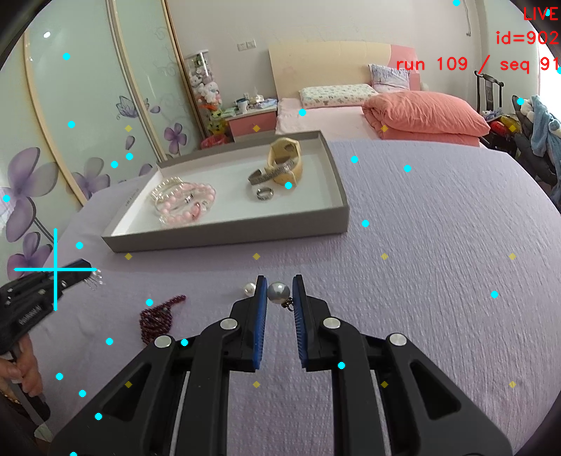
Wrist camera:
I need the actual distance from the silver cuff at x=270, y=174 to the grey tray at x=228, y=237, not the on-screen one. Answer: About 9.6 centimeters.
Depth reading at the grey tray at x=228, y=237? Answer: Depth: 21.8 centimeters.
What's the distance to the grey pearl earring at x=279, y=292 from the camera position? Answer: About 11.1 centimeters.
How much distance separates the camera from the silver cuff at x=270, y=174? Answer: It's about 26.1 centimeters away.
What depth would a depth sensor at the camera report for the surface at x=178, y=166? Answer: 37.9 centimeters or so.
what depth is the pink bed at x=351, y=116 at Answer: About 128.5 centimeters from the camera.
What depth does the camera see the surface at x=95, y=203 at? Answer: Close to 42.1 centimeters.
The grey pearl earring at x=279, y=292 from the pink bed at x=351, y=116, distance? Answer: Best guess: 150.1 centimeters.
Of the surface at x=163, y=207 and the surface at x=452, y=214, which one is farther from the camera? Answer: The surface at x=163, y=207 is further away.
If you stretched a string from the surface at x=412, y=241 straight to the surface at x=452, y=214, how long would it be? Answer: ~8.1 centimeters
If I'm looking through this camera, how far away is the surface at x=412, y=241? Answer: That's 18.8 centimeters.
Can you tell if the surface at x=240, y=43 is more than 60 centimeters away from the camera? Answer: Yes
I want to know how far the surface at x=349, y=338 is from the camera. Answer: I'd say 6.4 centimeters.
